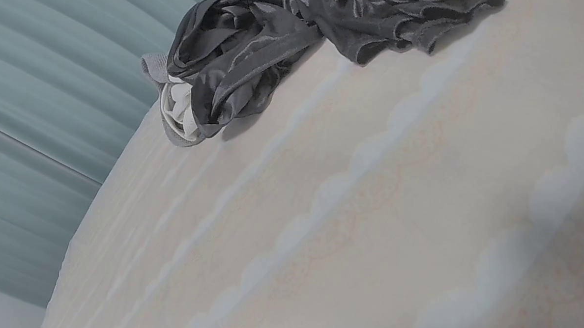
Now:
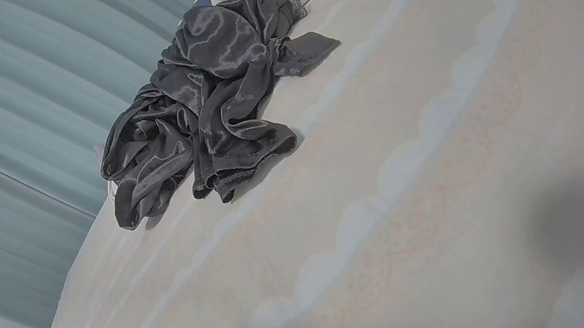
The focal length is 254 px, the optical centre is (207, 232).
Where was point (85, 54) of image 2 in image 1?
[101, 8]
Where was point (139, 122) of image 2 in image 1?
[228, 7]
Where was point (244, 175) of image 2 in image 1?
[455, 20]
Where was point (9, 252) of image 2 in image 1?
[7, 221]
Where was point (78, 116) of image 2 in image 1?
[90, 73]
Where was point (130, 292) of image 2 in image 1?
[218, 211]
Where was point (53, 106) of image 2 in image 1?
[63, 62]
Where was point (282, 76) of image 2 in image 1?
out of view
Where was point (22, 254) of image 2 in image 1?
[21, 223]
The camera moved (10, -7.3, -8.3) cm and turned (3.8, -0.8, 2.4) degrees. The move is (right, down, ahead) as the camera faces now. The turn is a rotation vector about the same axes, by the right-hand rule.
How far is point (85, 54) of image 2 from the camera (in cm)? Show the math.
In image 1: (101, 8)
Lens distortion: too large to triangulate
Depth ≈ 112.0 cm
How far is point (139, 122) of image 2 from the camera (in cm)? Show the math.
In image 1: (228, 7)
Lens distortion: too large to triangulate
Depth ≈ 30.1 cm
